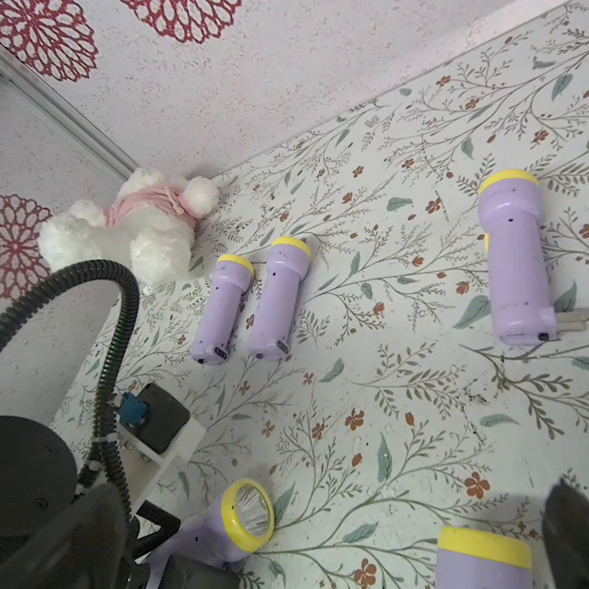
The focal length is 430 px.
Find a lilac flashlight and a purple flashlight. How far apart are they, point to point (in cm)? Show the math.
Lilac flashlight: pixel (234, 271), depth ~ 51.0 cm
Purple flashlight: pixel (290, 252), depth ~ 45.8 cm
Gap in the image plane ~ 7.4 cm
Depth gap = 51.0 - 45.8 = 5.2 cm
Straight-line distance = sqrt(gap in the image plane**2 + depth gap**2) = sqrt(7.4**2 + 5.2**2) = 9.0 cm
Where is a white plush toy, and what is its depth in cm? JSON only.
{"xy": [110, 236], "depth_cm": 58.5}
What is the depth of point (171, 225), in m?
0.642
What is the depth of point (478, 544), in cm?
20.7
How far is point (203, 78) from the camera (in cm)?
69.8
